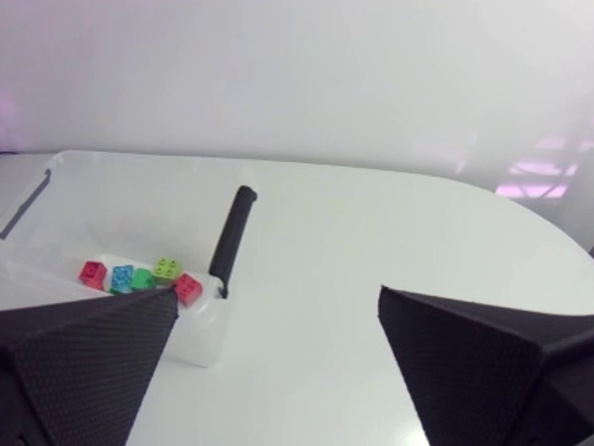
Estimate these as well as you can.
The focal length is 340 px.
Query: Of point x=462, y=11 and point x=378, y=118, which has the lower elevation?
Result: Point x=378, y=118
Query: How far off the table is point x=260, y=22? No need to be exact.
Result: 27 centimetres
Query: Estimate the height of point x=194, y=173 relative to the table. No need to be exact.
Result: 17 centimetres
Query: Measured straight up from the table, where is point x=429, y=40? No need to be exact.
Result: 27 centimetres
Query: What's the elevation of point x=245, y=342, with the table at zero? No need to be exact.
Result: 0 centimetres
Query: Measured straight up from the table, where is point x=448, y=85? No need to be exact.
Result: 19 centimetres
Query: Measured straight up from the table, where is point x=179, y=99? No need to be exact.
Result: 12 centimetres
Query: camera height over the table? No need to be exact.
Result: 39 centimetres
